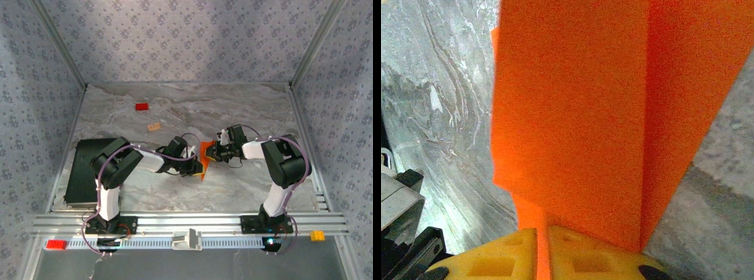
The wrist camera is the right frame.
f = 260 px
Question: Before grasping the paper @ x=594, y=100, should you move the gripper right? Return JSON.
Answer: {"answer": true}

